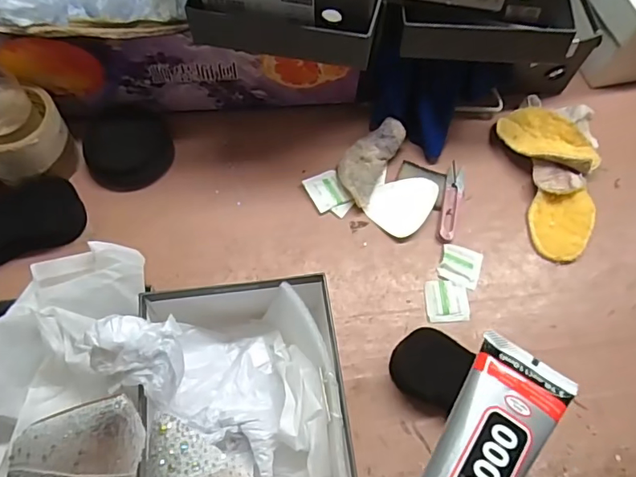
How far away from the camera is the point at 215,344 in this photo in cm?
48.0

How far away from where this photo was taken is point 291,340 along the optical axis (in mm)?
467

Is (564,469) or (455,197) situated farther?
(455,197)

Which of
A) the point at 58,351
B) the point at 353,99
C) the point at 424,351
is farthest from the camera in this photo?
the point at 353,99

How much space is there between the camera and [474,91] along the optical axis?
59.0 cm

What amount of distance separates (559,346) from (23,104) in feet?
1.925

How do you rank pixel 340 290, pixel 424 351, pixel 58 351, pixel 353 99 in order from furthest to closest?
pixel 353 99
pixel 340 290
pixel 424 351
pixel 58 351

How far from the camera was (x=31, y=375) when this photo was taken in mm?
442

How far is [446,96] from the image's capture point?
56.9 centimetres

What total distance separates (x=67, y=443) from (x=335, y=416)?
185mm

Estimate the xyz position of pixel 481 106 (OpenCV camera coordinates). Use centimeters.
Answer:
(20.2, -16.3, 63.3)

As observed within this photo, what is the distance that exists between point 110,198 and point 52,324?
17.0 cm

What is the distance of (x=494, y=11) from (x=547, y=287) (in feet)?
0.926

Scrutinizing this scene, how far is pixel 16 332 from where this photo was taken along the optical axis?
43.4cm

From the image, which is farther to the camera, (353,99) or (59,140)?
(353,99)

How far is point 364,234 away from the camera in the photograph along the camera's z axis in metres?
0.558

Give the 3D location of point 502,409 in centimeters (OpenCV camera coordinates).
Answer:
(9.9, 9.2, 27.6)

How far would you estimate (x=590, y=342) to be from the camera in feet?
1.691

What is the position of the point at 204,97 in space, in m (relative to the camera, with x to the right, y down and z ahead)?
(-0.131, -0.162, 0.589)

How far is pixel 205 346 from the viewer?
1.559 feet

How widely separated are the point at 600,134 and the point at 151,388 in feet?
1.919

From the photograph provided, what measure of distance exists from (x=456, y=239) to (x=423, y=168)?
0.092 m

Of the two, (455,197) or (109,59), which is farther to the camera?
(455,197)
